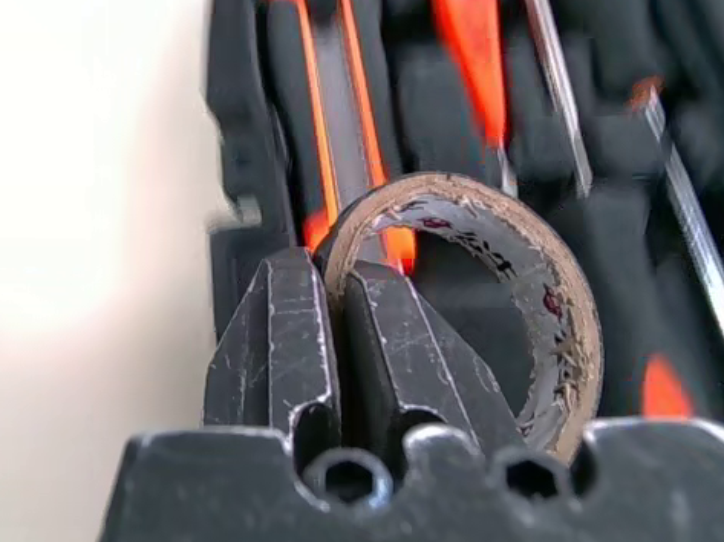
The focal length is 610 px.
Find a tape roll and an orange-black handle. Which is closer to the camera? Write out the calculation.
Tape roll: pixel (450, 205), depth ≈ 10.5 cm
Orange-black handle: pixel (328, 68), depth ≈ 18.0 cm
Depths: 10.5 < 18.0
Closer to the camera: tape roll
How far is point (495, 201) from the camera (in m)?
0.103
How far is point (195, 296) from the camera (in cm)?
18.2
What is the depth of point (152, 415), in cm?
16.9
